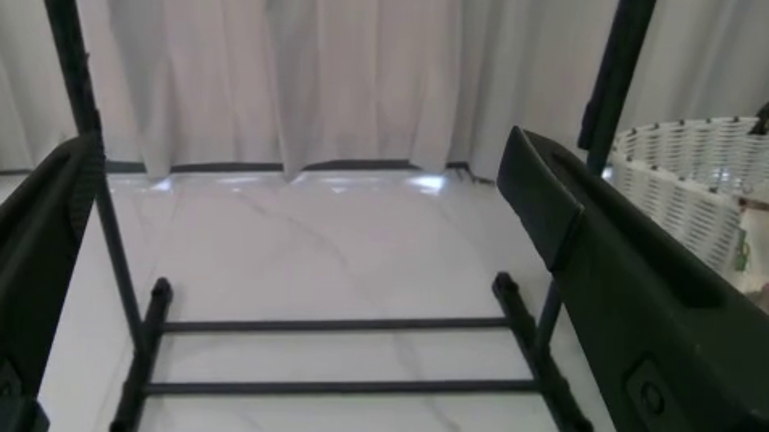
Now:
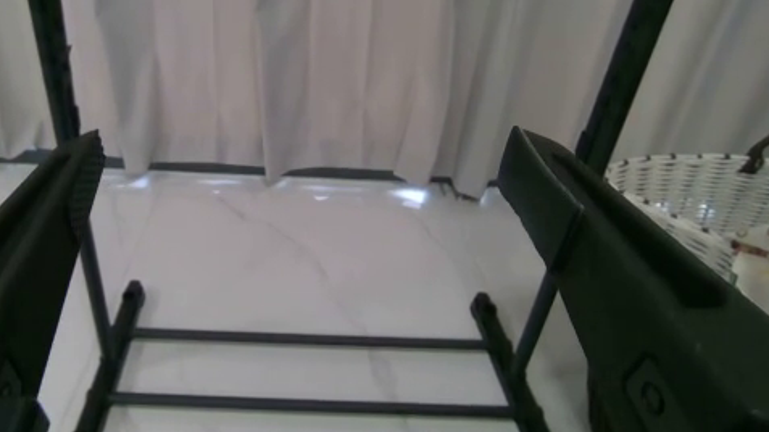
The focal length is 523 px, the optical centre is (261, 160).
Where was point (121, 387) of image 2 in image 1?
[155, 378]
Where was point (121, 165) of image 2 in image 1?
[143, 169]
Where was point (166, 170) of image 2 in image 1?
[187, 171]
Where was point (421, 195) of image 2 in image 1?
[438, 182]
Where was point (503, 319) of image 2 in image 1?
[525, 296]
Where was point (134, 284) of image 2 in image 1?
[162, 281]
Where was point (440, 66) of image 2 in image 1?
[450, 53]
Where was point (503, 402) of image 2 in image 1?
[529, 376]
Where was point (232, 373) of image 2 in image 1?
[261, 360]
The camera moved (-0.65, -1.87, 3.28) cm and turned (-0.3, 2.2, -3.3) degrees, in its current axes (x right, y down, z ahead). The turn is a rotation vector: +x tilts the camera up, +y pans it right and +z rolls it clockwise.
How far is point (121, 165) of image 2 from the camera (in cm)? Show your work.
Same point in image 1: (143, 169)
Lens distortion: small
Without the rotation = (143, 169) rotated by (0.3, -2.2, 3.3) degrees = (121, 159)
Disparity in y = 159 - 165 = -6 px, too small to triangulate
Estimated depth ~ 153.4 cm
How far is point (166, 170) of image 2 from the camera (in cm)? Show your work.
Same point in image 1: (187, 171)
Lens distortion: small
Without the rotation = (187, 171) rotated by (0.3, -2.2, 3.3) degrees = (166, 163)
Disparity in y = 163 - 170 = -7 px, too small to triangulate
Estimated depth ~ 154.4 cm
